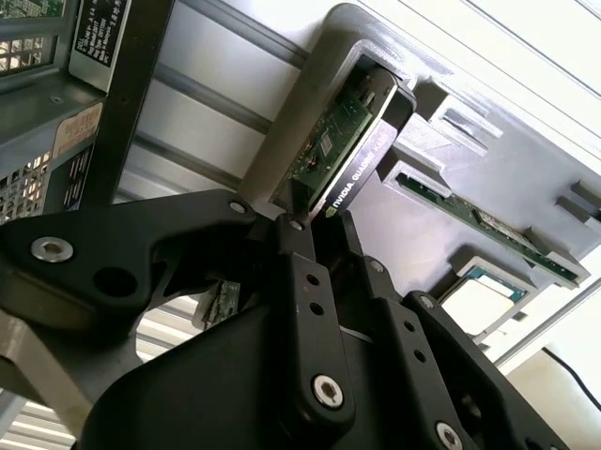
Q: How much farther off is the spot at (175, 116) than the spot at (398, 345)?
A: about 11.5 centimeters
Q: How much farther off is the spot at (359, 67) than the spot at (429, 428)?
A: about 8.6 centimeters
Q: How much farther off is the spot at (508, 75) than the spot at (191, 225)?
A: about 9.5 centimeters
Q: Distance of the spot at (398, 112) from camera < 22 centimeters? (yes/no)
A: yes
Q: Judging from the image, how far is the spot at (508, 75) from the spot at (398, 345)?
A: about 16.9 centimeters
